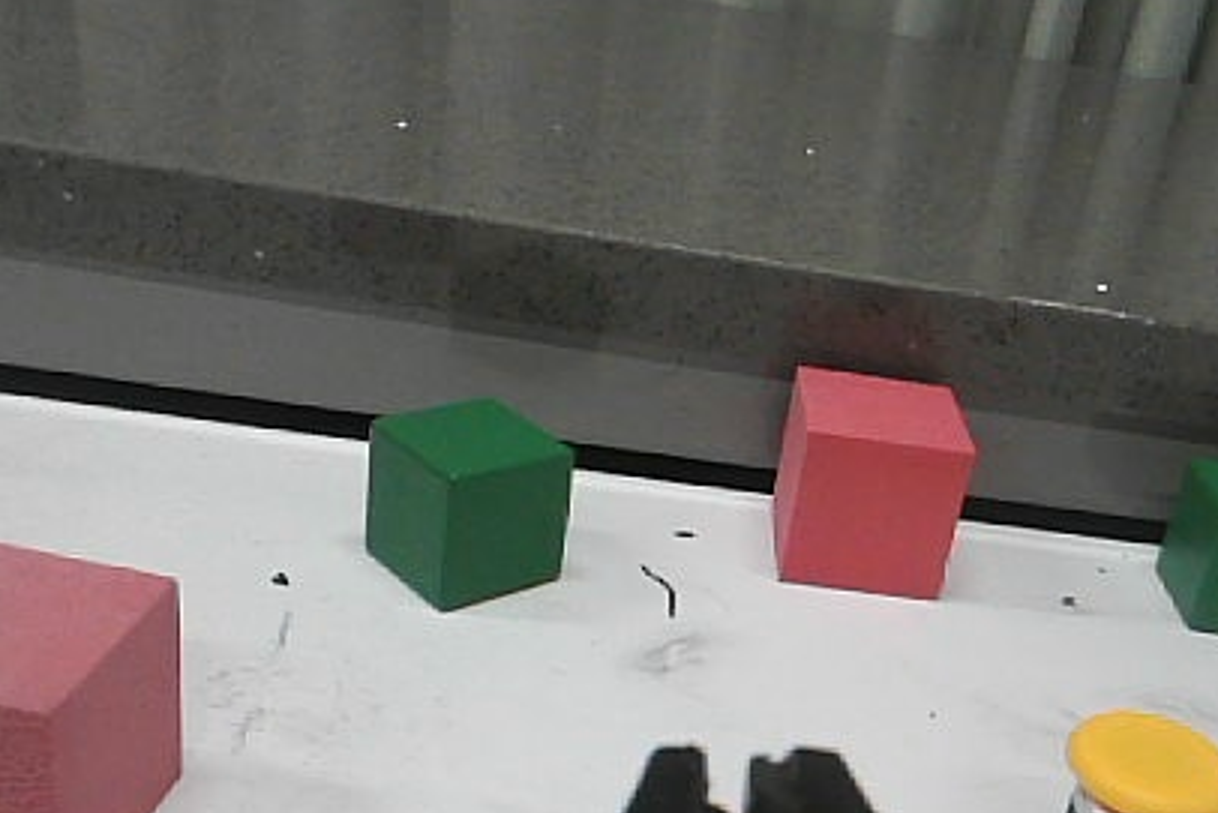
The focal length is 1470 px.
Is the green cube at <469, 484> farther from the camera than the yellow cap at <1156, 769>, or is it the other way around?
green cube
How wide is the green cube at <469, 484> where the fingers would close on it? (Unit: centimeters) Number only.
6.6
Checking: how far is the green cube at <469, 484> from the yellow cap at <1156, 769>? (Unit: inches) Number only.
9.1
